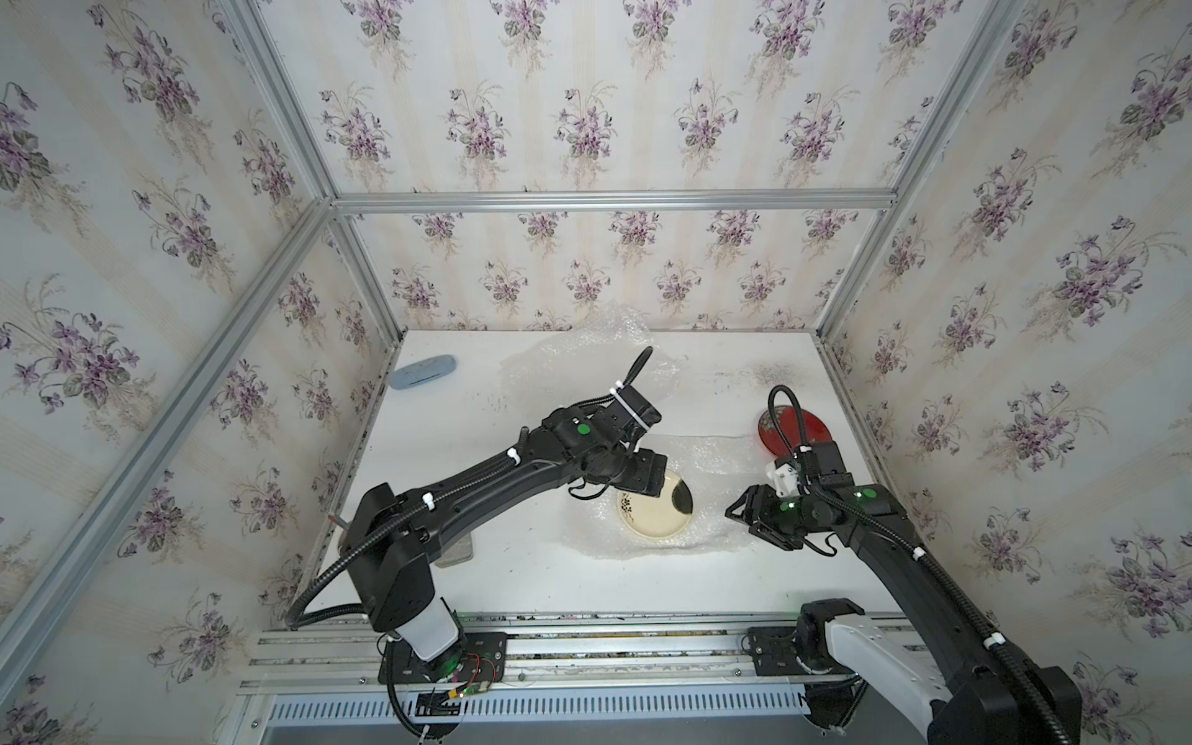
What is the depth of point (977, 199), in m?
0.803
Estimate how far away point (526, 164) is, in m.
0.935
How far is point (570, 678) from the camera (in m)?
0.730
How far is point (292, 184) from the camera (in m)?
0.853
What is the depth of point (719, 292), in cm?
118.5
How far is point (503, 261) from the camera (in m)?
1.103
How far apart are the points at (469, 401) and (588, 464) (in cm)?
61.6
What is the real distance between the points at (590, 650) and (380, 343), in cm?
90.7
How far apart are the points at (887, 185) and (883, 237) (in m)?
0.116
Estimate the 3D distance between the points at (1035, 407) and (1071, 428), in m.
0.059
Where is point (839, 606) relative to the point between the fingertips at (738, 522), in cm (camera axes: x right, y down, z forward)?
10.6, 7.9, -13.9
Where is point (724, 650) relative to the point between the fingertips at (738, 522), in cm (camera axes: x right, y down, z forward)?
-3.7, 20.1, -4.6
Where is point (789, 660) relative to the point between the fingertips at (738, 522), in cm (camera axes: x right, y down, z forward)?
6.1, 20.2, -6.9
